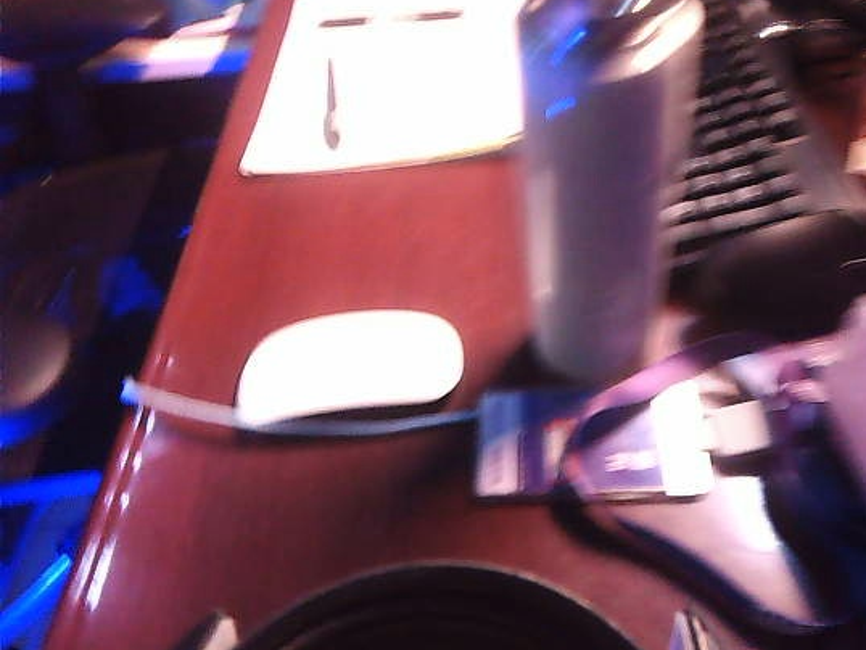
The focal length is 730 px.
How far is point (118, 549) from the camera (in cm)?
32.7
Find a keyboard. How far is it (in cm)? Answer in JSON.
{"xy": [760, 168], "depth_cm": 43.1}
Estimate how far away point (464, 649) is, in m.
0.082
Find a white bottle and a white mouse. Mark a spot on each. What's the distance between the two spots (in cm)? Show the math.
White bottle: pixel (609, 34), depth ≈ 24.3 cm
White mouse: pixel (374, 357), depth ≈ 38.1 cm
Gap across the image ≈ 15.4 cm
Depth gap = 38.1 − 24.3 = 13.8 cm
Straight-line distance = √(gap across the image² + depth gap²) = √(15.4² + 13.8²) = 20.7 cm
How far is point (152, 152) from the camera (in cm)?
100.3
